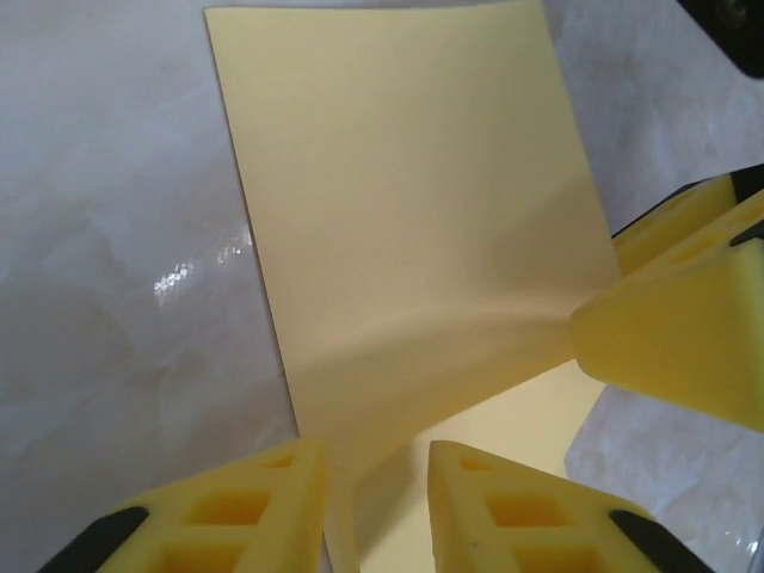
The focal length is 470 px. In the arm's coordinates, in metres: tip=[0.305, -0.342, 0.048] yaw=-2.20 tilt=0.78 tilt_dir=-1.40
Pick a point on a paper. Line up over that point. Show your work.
Paper: at (406, 191)
Going straight down, the gripper lands at: (310, 433)
Offset right in the image: about 0.030 m
Offset up in the image: about 0.066 m
Image right, in the arm's axes = (cos(yaw), sin(yaw)) = (cos(-2.20), sin(-2.20)) = (-0.589, -0.808)
Image up, in the arm's axes = (-sin(yaw), cos(yaw)) = (0.808, -0.589)
Move = offset right * image right + offset up * image up = 0.030 * (-0.589, -0.808) + 0.066 * (0.808, -0.589) = (0.036, -0.063) m
New position = tip + move = (0.305, -0.342) + (0.036, -0.063) = (0.341, -0.405) m
Length of the move = sqrt(0.036^2 + (-0.063)^2) = 0.073 m
Already lined up (within 0.02 m)? 0.073 >= 0.02, so no
